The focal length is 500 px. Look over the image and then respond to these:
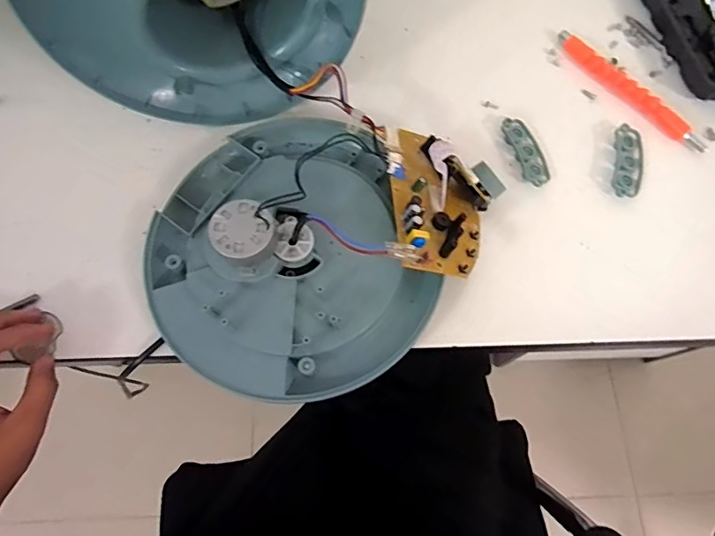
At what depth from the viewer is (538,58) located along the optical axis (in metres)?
0.48

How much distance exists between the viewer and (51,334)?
0.41 metres

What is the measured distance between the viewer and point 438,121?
1.548ft

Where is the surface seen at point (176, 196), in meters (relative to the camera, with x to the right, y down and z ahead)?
(-0.158, -0.063, 0.434)

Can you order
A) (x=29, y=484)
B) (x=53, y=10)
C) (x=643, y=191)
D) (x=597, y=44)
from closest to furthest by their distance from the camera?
(x=53, y=10)
(x=643, y=191)
(x=597, y=44)
(x=29, y=484)

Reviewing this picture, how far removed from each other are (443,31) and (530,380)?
83.5cm

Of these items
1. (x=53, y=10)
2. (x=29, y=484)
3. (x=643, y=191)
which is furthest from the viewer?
(x=29, y=484)

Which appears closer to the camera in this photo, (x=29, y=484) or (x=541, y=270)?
(x=541, y=270)

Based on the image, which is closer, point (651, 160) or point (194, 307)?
point (194, 307)

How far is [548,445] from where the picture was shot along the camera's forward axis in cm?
105.4

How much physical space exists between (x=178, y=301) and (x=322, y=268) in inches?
4.64

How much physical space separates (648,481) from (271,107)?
1.01m

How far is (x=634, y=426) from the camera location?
1.03 meters

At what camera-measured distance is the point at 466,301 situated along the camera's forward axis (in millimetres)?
405

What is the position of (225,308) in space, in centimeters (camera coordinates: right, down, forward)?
(-10.2, 3.1, 38.6)

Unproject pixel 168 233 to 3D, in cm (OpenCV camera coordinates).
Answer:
(-16.0, -3.0, 41.9)

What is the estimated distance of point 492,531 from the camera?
49.1cm

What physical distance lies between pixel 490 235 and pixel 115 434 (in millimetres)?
930

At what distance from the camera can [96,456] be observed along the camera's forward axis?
39.40 inches

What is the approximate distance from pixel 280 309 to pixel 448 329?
135 mm

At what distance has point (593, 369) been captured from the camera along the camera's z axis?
1097 mm

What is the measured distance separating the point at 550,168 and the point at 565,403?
2.615ft

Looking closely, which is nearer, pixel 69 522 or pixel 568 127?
pixel 568 127
